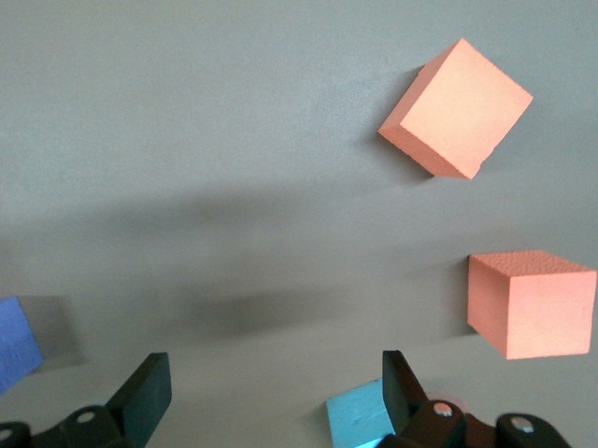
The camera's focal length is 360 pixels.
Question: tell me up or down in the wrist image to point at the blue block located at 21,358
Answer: Down.

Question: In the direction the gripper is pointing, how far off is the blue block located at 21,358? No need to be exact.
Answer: About 5 in.

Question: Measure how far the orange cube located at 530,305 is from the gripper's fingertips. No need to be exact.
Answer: About 7 in.

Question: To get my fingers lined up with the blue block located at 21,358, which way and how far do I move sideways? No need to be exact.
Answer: Left: 8 in.

